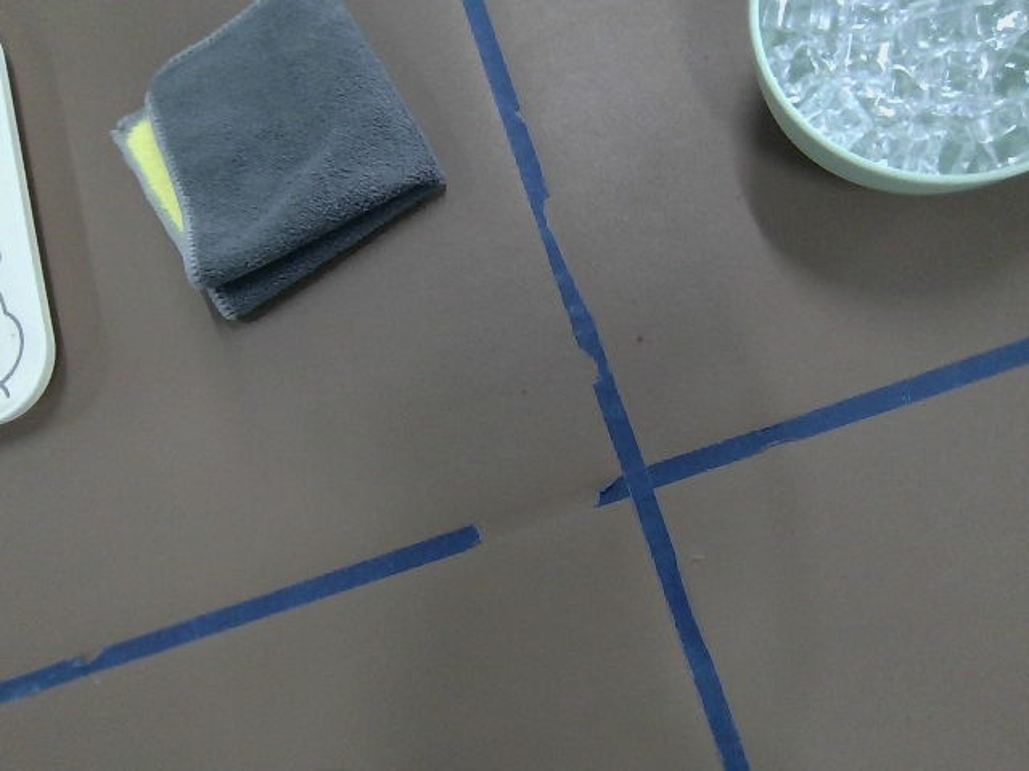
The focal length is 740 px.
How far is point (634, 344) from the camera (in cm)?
32.1
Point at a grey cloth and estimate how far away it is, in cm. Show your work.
Position in the image: (295, 148)
Edge pixels: (181, 202), (385, 74)
Size in pixels = √((385 − 181)² + (202 − 74)²) = 241 px
True size ≈ 11.2 cm
Depth = focal length × true size / size in pixels = 740 × 11.2 / 241 = 34.4 cm
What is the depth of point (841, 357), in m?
0.307
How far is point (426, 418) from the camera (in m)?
0.332
